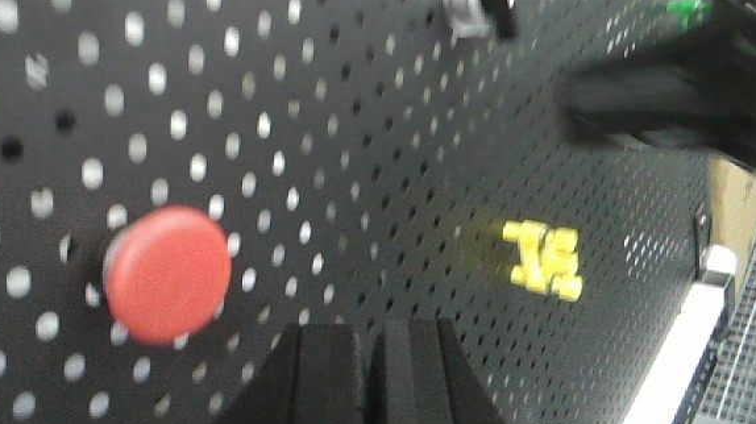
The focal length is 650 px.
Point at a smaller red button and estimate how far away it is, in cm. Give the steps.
Position in the image: (165, 273)
Endpoints: (167, 206), (167, 344)
Size in the image = 344 - 206 = 138 px
Actual size ≈ 4.3 cm
Depth = focal length × actual size / size in the image = 650 × 4.3 / 138 = 20.3 cm
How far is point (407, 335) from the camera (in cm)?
10.2
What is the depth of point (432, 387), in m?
0.089
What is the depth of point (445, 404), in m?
0.086
